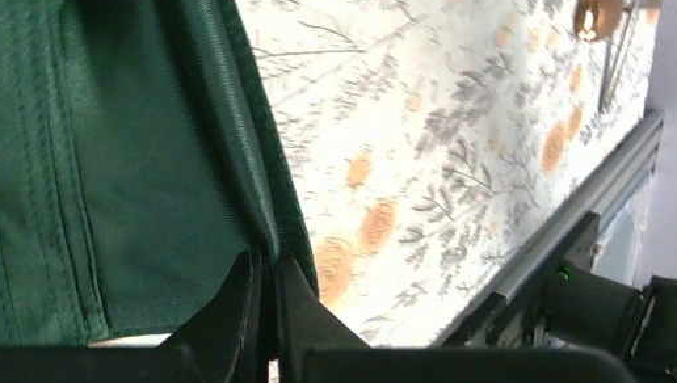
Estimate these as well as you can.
**Which object, the spot at pixel (110, 83) or the spot at pixel (570, 17), has more distance to the camera?**
spot at pixel (570, 17)

**Work out how far the spot at pixel (110, 83) is from the spot at pixel (652, 16). Measure in meters.**
0.559

**Check whether the distance from the camera to the spot at pixel (554, 168) is below 0.2 m. Return a boolean.**
False

